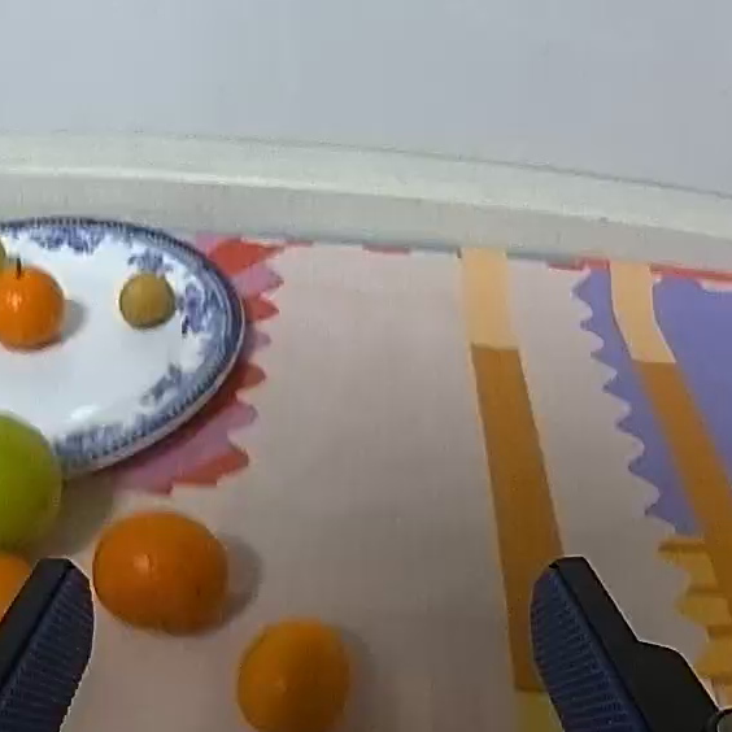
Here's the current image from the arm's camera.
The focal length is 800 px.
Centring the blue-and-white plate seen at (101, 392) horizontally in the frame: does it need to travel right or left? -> Right
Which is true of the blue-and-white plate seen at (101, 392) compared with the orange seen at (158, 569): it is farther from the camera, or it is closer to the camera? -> Farther
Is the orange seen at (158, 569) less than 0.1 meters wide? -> Yes
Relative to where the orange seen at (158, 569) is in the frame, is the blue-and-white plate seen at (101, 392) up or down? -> Up
